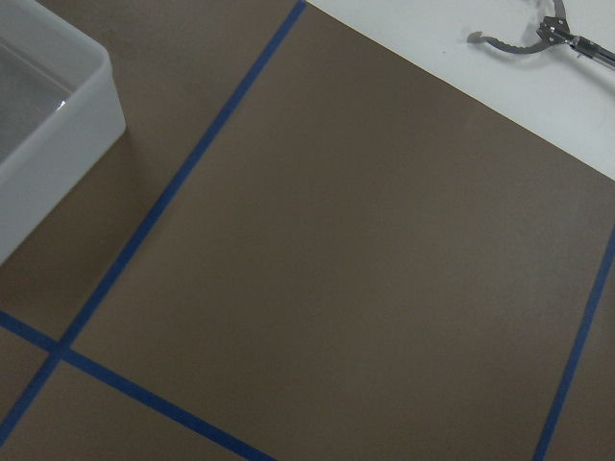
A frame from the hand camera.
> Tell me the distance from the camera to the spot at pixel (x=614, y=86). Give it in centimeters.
approx. 50.2 cm
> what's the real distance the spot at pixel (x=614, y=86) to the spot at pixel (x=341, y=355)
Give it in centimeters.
approx. 43.4 cm
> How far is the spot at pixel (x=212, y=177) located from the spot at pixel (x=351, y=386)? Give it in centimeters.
approx. 21.8 cm
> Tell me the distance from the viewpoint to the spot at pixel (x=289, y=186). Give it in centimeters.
approx. 41.0 cm
